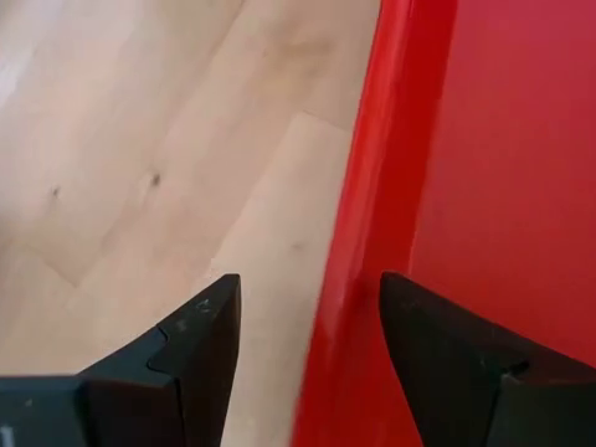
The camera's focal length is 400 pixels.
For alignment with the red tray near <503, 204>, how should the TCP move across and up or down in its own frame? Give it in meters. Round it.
Right by 0.06 meters; up by 0.02 meters

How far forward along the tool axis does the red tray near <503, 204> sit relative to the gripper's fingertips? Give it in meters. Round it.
0.02 meters

